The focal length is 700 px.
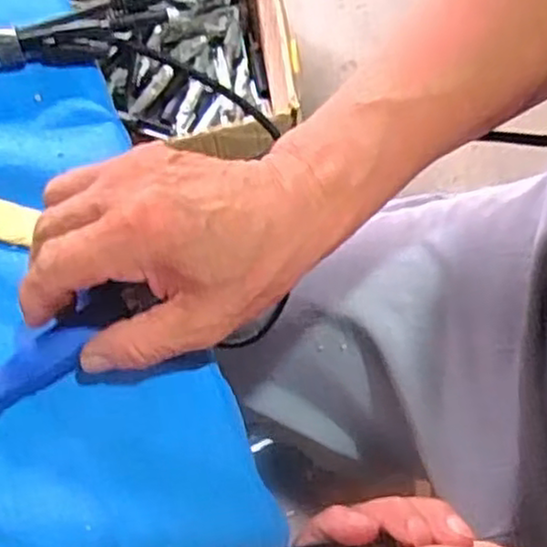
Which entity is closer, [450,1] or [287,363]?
[450,1]

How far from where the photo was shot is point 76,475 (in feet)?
1.005

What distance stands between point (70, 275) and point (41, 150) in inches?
4.32

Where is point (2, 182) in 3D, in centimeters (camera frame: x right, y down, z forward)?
(-13.7, -4.3, 36.6)

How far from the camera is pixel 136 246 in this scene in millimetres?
280

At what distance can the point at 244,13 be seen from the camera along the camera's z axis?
111.3cm

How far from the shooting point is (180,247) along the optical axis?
0.285m

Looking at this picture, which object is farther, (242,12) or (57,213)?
(242,12)

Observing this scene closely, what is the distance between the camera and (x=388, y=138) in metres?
0.312

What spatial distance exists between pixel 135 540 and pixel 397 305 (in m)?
0.224

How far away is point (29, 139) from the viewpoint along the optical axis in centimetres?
37.4

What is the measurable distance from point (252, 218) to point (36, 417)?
0.136 metres

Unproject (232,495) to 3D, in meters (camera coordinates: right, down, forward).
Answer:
(-0.019, 0.100, 0.302)

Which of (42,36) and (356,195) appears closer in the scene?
(356,195)

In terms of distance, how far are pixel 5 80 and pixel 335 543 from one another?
11.40 inches

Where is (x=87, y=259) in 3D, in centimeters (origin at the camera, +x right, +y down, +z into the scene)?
(-7.4, -0.4, 28.3)

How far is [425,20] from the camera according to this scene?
33.5cm

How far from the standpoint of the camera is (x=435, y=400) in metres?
0.438

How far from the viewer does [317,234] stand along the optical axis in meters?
0.307

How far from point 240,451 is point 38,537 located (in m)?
0.097

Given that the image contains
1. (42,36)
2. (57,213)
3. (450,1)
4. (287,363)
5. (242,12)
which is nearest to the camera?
(57,213)

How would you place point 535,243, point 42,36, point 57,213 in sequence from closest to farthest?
point 57,213, point 42,36, point 535,243
